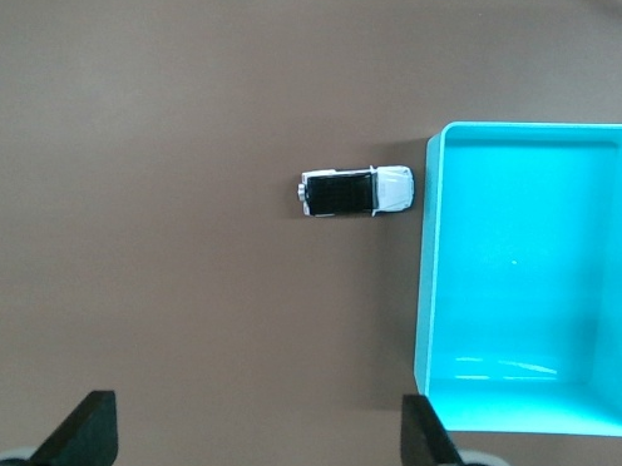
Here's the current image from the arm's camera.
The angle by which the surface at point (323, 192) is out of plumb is 87 degrees.
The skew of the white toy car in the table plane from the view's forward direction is 85 degrees.
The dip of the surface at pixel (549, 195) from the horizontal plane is 1 degree.
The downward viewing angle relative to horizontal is 81 degrees.
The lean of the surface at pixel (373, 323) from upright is 90 degrees.
